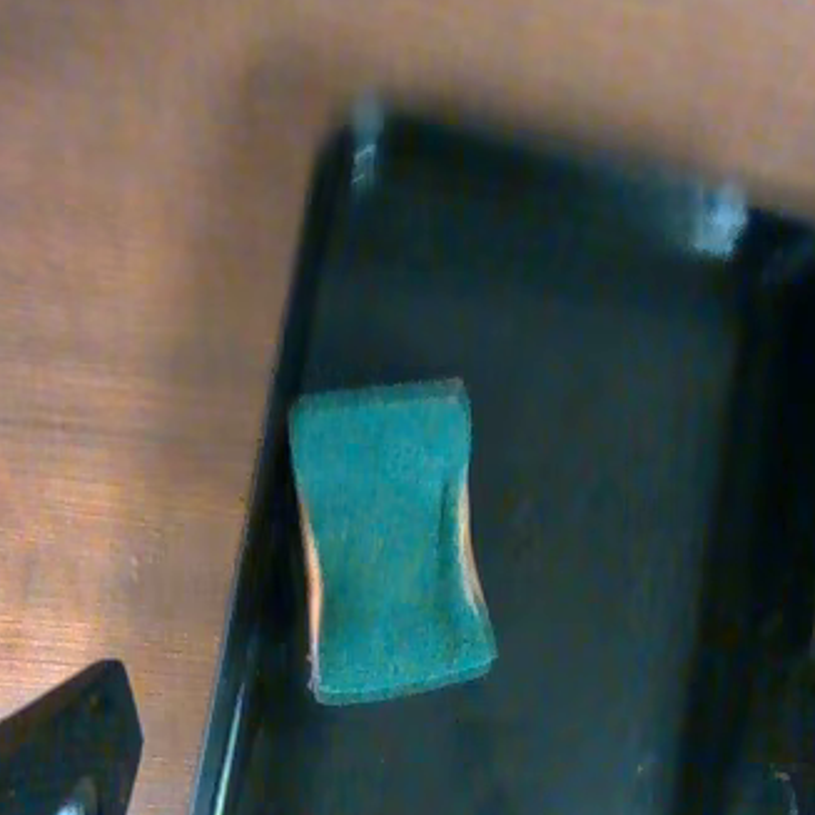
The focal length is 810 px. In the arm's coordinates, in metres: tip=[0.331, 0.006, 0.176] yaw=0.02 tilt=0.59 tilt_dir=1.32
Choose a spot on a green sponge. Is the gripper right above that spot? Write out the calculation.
Green sponge: at (390, 539)
Where the gripper would land: (373, 576)
Gap right in the image ≈ 0.005 m
Gap up in the image ≈ 0.011 m
Image right, in the arm's axes = (cos(yaw), sin(yaw)) = (cos(0.02), sin(0.02)) = (1.000, 0.020)
Image up, in the arm's axes = (-sin(yaw), cos(yaw)) = (-0.020, 1.000)
Move = gap right × image right + gap up × image up = 0.005 × (1.000, 0.020) + 0.011 × (-0.020, 1.000) = (0.005, 0.011) m
New position = tip + move = (0.331, 0.006) + (0.005, 0.011) = (0.336, 0.017) m
Length of the move = √(0.005² + 0.011²) = 0.012 m
Lined up (within 0.02 m)? 0.012 < 0.02, so yes
